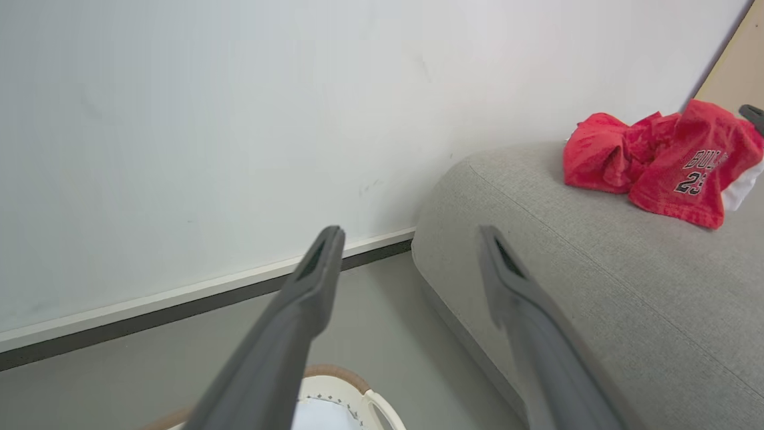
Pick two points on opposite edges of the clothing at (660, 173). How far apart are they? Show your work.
Actual span ~ 12.5 cm
Endpoints: (648, 211), (680, 114)
Span in the image = sqrt((680 - 648)**2 + (211 - 114)**2) = 102 px
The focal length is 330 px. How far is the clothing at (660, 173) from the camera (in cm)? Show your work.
Distance = focal length * actual span / span in the image = 330 * 12.5 / 102 = 40.4 cm
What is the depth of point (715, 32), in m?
1.104
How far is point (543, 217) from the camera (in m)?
0.432
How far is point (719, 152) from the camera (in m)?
0.364
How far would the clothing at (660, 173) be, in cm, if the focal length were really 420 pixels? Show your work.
Distance = focal length * actual span / span in the image = 420 * 12.5 / 102 = 51.5 cm
